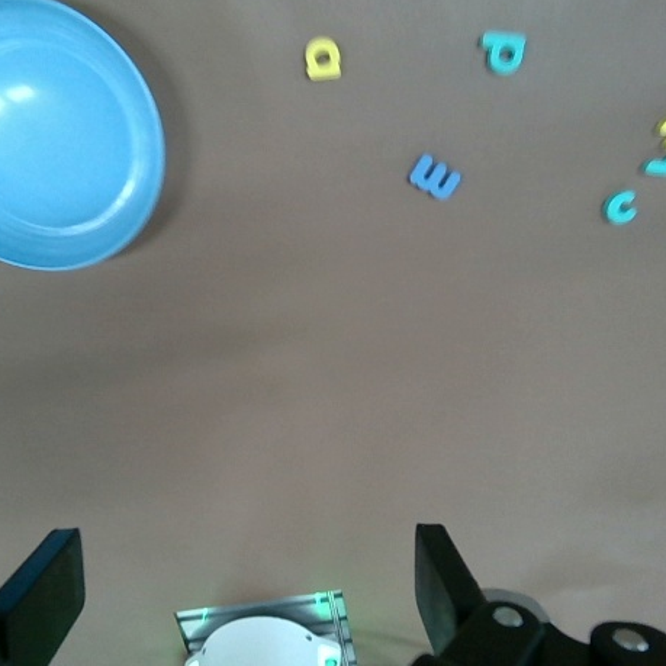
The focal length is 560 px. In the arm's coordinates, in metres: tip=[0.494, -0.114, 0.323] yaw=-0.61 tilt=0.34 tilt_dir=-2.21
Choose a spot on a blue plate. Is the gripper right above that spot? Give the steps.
Blue plate: at (26, 129)
Where the gripper would land: (276, 230)
Error right in the picture ≈ -0.191 m
Error up in the picture ≈ 0.085 m
Picture right, in the arm's axes = (cos(yaw), sin(yaw)) = (cos(-0.61), sin(-0.61)) = (0.820, -0.573)
Picture up, in the arm's axes = (-sin(yaw), cos(yaw)) = (0.573, 0.820)
Move = error right × picture right + error up × picture up = -0.191 × (0.820, -0.573) + 0.085 × (0.573, 0.820) = (-0.108, 0.179) m
New position = tip + move = (0.494, -0.114) + (-0.108, 0.179) = (0.386, 0.065) m
Length of the move = √((-0.108)² + 0.179²) = 0.209 m
Lined up (within 0.02 m)? 0.209 ≥ 0.02, so no
